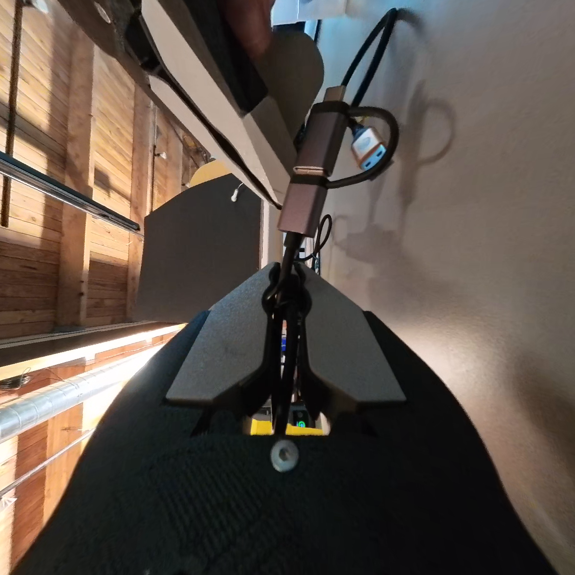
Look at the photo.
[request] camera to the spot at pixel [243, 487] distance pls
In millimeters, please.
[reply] 45
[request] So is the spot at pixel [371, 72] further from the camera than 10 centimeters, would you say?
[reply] Yes.
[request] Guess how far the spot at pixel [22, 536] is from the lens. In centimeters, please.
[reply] 244.7
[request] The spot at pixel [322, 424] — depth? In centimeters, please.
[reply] 38.7
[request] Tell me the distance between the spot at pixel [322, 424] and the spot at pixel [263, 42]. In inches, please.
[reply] 17.1
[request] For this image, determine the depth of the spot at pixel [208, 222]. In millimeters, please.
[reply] 478
